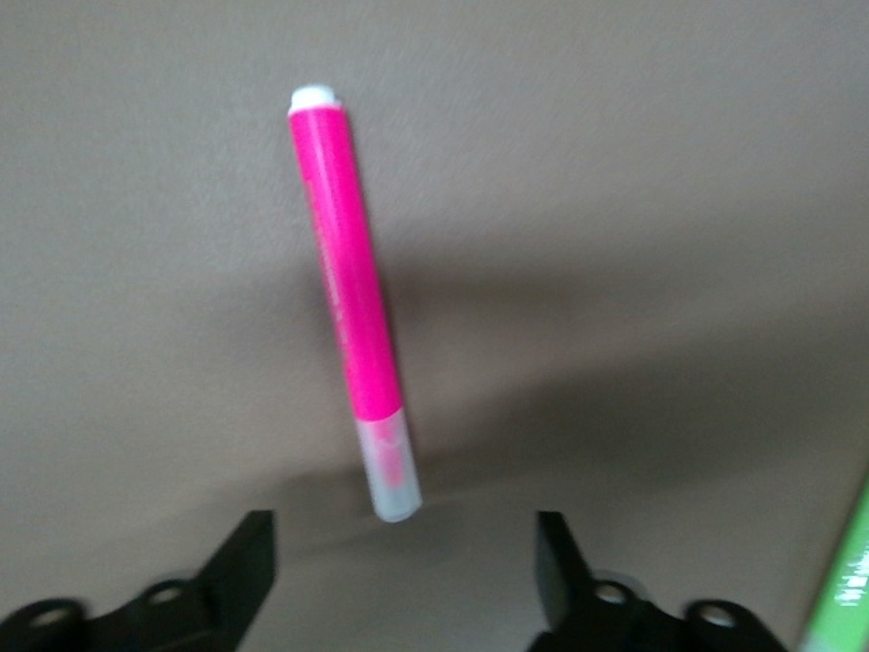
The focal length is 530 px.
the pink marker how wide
About 0.015 metres.
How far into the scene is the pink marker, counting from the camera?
About 0.144 metres.
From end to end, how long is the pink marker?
About 0.138 metres.
